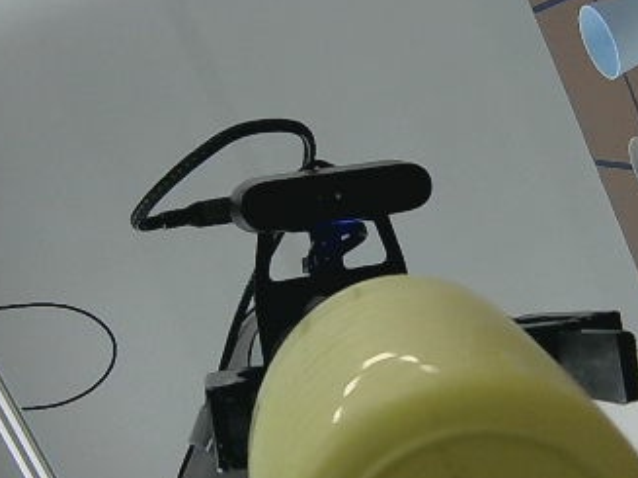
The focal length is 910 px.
depth from camera for the spot at column 319, row 344
(Unit: m) 0.174 metres
Quick one: depth of the spot at column 110, row 100 in m? 2.407 metres
From the viewpoint of this shot, is the spot at column 82, row 121 under 1.8 metres away? (yes/no) No
